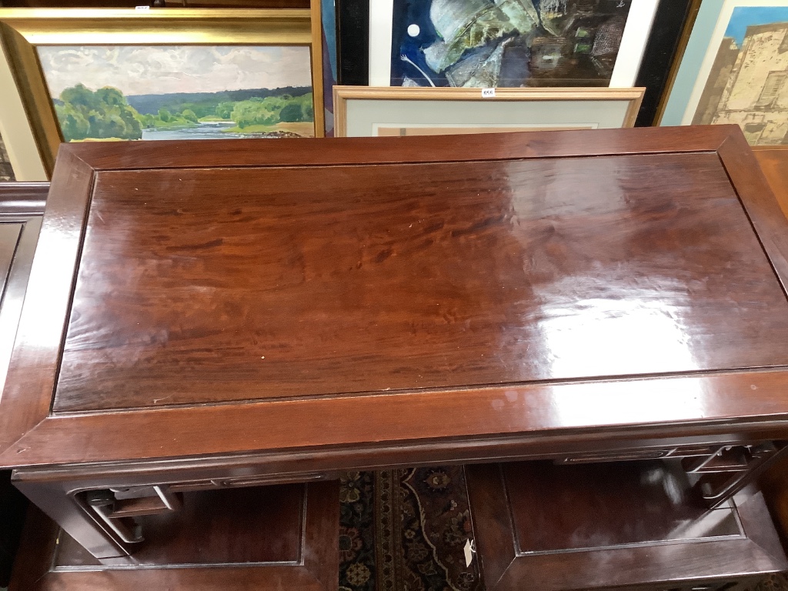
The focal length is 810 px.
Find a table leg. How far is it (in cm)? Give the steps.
Location: (75, 519)
Opposite edges: (15, 481), (128, 555)
Span in pixels = √((128 - 15)² + (555 - 481)²) = 135 px
Actual span ≈ 19.9 cm
Depth = focal length × actual span / span in pixels = 810 × 19.9 / 135 = 119.4 cm
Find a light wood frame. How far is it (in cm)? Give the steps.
Location: (481, 100)
Opposite edges: (334, 100), (642, 98)
Span in pixels = √((642 - 334)² + (100 - 98)²) = 308 px
Actual span ≈ 66.0 cm
Depth = focal length × actual span / span in pixels = 810 × 66.0 / 308 = 173.6 cm
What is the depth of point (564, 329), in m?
1.225
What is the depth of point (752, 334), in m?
1.232
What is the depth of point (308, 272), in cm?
126.7
